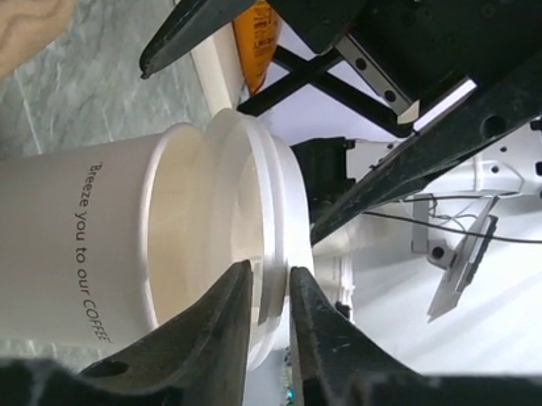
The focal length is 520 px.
> Would you say pixel (79, 137) is behind pixel (383, 44), depth-wise, from the camera's view? Answer in JSON.
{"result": true}
> For pixel (338, 329) and pixel (75, 50), whose distance to the camera is larger? Answer in JSON.
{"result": "pixel (75, 50)"}
> Need depth of pixel (220, 405) from the camera. [centimetres] No need to be exact. Answer in JSON.
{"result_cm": 9}
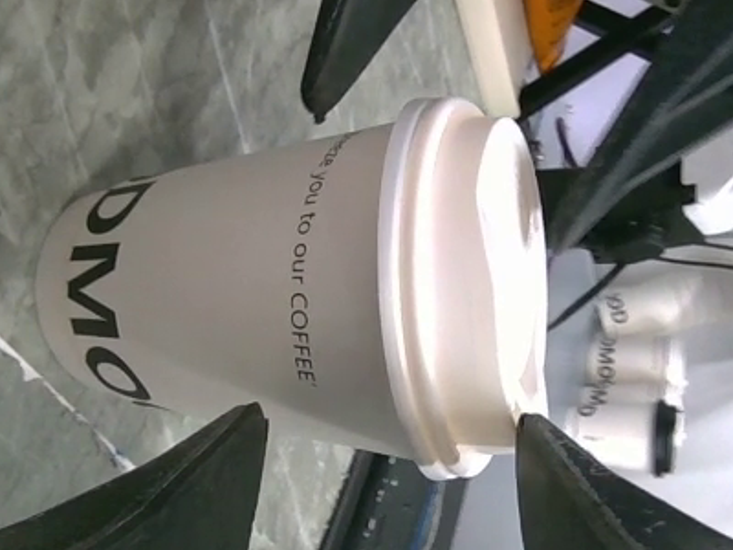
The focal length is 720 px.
> Would you say pixel (453, 413) is behind pixel (112, 129), depth-wise, from the camera's view? Answer in JSON.
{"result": false}
> For pixel (72, 114) and pixel (180, 510), whose distance to the camera is larger? Answer in JSON.
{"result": "pixel (72, 114)"}
> Need depth of pixel (616, 13) from the camera. [centimetres] No need to be exact. Answer in JSON.
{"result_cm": 62}
